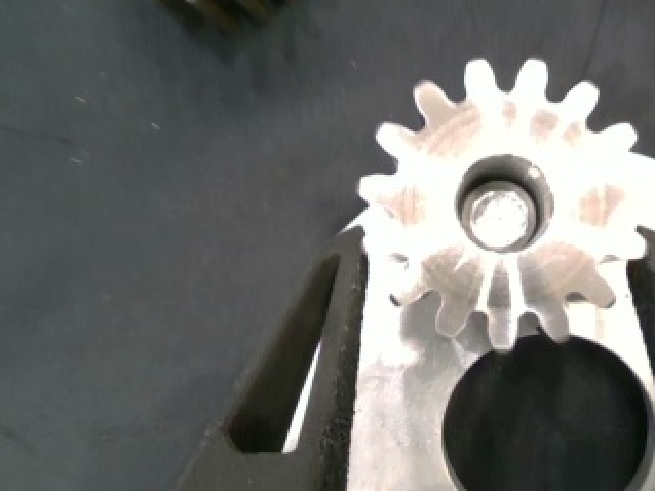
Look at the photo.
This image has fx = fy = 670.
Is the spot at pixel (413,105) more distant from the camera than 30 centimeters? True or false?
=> false
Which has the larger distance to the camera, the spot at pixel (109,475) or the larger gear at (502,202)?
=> the spot at pixel (109,475)
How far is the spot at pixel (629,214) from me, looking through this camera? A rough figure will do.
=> 10 centimeters
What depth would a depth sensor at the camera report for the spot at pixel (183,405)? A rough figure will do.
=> 18 centimeters
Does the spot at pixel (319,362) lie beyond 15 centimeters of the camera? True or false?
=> false
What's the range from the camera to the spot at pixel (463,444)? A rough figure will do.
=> 16 centimeters
